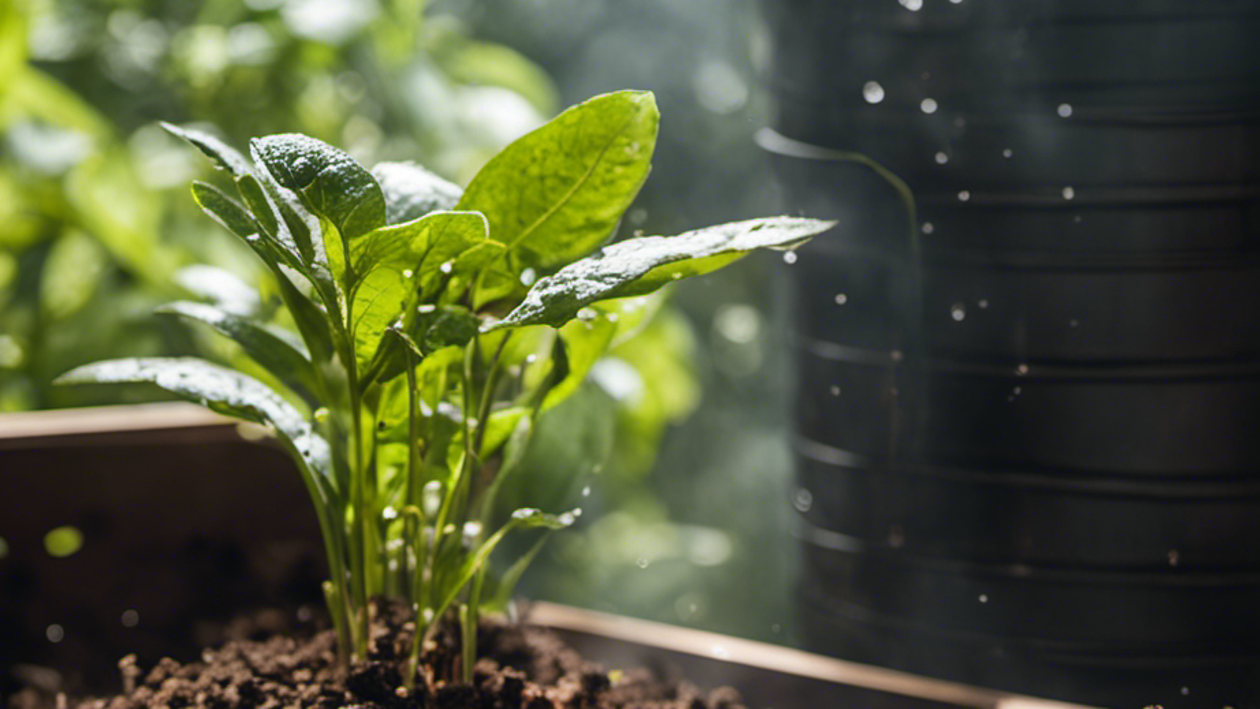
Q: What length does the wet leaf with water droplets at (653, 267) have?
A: 8.0 cm
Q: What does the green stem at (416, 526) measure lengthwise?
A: 8.5 cm
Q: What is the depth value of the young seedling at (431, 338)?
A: 52.5 cm
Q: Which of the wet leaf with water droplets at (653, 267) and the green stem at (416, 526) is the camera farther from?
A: The green stem
